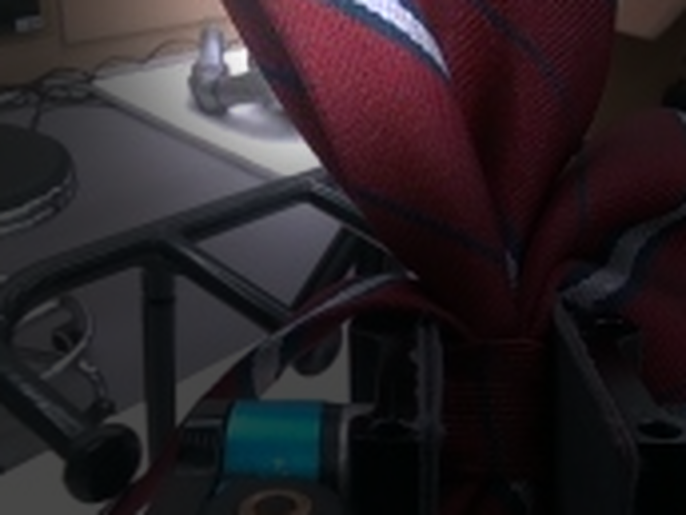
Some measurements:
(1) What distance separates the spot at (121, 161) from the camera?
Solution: 2.24 m
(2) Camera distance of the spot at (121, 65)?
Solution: 2.82 m
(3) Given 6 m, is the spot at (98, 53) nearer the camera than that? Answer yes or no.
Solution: Yes
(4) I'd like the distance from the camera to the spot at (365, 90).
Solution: 0.09 m
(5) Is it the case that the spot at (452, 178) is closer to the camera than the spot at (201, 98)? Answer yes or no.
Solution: Yes
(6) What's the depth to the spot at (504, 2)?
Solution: 0.09 m
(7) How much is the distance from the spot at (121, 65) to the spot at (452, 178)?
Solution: 2.87 m
